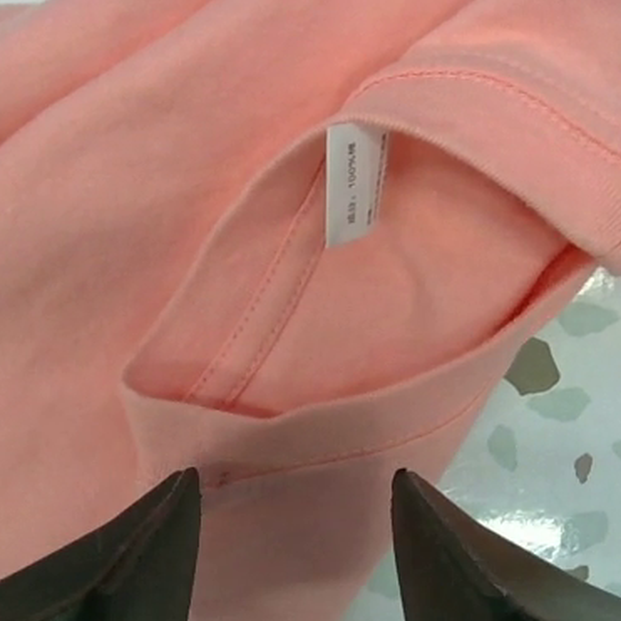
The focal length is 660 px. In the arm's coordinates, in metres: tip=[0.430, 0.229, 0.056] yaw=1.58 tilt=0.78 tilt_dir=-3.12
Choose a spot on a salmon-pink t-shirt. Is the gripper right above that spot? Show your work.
Salmon-pink t-shirt: at (49, 285)
Spot straight below the gripper: (295, 473)
Error right in the image ≈ -0.059 m
Error up in the image ≈ 0.048 m
Image right, in the arm's axes = (cos(yaw), sin(yaw)) = (cos(1.58), sin(1.58)) = (-0.009, 1.000)
Image up, in the arm's axes = (-sin(yaw), cos(yaw)) = (-1.000, -0.009)
Move = error right × image right + error up × image up = -0.059 × (-0.009, 1.000) + 0.048 × (-1.000, -0.009) = (-0.047, -0.059) m
Goal = tip + move = (0.430, 0.229) + (-0.047, -0.059) = (0.383, 0.170) m
Length of the move = √((-0.047)² + (-0.059)²) = 0.075 m
Lined up (within 0.02 m)? 0.075 ≥ 0.02, so no
